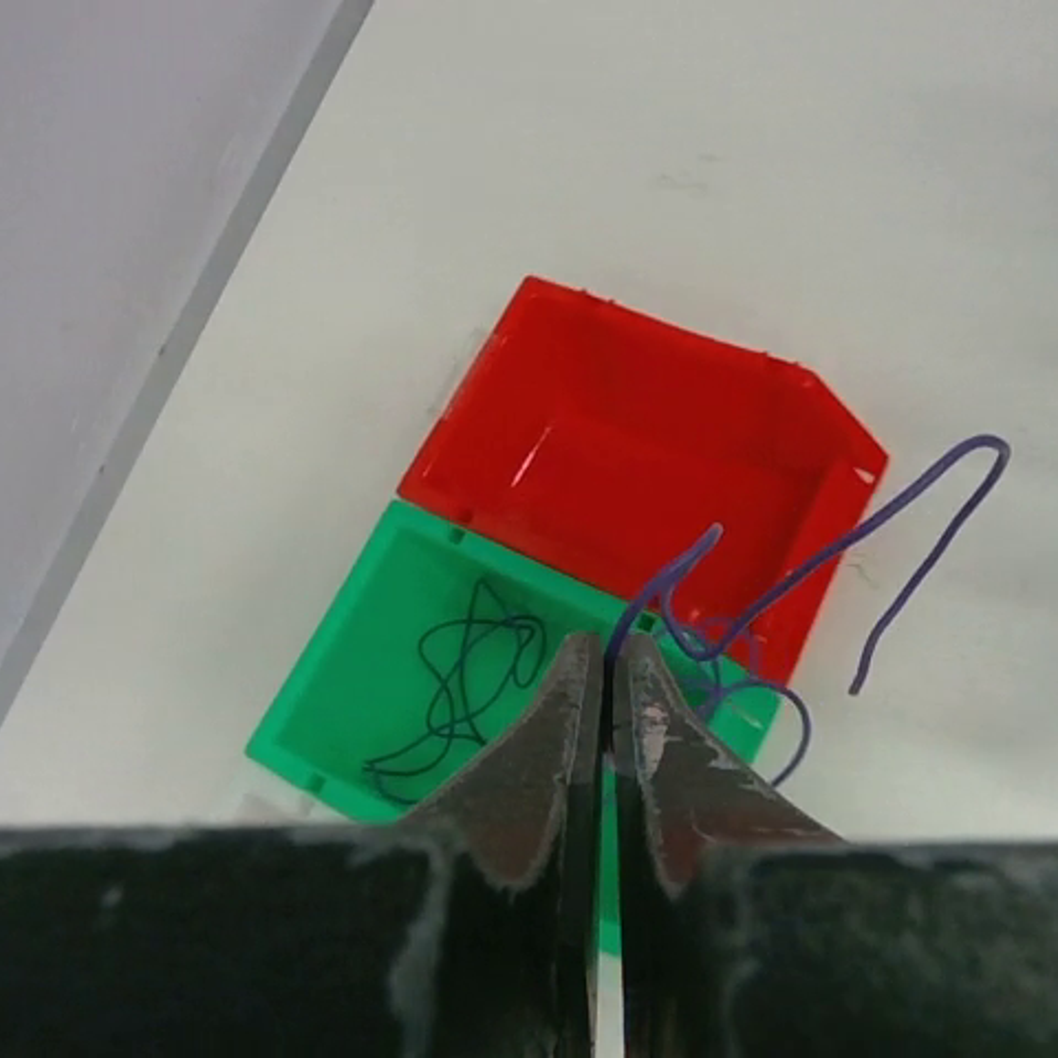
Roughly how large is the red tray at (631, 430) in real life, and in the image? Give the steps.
Real span ≈ 17.2 cm
Opposite edges: (468, 372), (832, 537)
Apparent span = √((832 − 468)² + (537 − 372)²) = 400 px
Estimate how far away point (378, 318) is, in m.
0.532
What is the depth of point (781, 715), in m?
0.427
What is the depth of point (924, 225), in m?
0.501
